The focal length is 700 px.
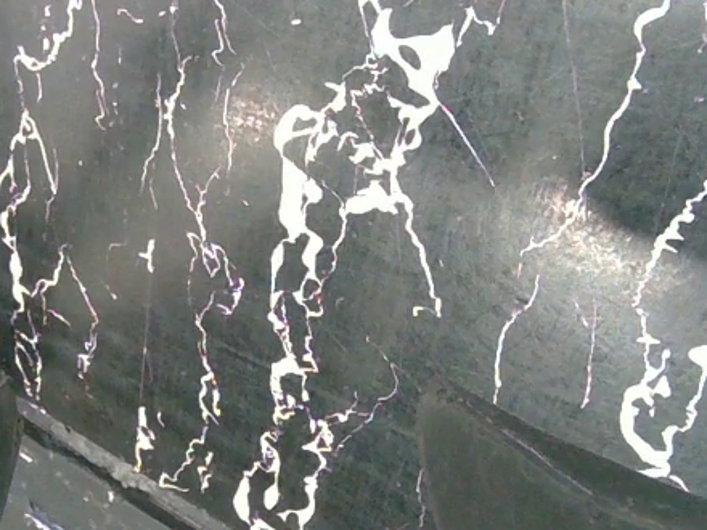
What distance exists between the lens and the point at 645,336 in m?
0.231

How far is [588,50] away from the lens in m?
0.213

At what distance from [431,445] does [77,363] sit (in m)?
0.271

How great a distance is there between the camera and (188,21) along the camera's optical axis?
263 mm

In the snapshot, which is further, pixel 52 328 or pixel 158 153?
pixel 52 328

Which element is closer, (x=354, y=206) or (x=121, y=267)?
(x=354, y=206)

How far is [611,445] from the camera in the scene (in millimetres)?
246

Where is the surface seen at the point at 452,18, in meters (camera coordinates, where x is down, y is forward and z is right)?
(-0.075, 0.225, 0.029)

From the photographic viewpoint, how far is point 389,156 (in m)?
0.247

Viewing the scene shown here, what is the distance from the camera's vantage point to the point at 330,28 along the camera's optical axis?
241 mm

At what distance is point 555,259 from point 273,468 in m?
0.160

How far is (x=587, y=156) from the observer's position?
222 millimetres

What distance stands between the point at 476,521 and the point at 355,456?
0.180 meters

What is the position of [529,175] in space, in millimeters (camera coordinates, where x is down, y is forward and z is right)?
(-27, 230, 52)

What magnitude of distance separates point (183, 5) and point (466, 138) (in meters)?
0.119

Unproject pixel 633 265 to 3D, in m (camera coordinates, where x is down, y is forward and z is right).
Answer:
(0.001, 0.226, 0.082)

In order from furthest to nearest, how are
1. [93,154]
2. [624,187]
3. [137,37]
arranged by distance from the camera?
[93,154] > [137,37] > [624,187]

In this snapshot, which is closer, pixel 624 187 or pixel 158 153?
pixel 624 187

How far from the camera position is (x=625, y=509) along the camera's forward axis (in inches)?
3.28

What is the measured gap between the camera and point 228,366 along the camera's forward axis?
31.0 centimetres

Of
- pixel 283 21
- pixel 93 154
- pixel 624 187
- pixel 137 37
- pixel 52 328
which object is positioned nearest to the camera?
pixel 624 187

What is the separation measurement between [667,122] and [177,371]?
0.224 metres

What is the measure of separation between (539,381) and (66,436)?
277mm
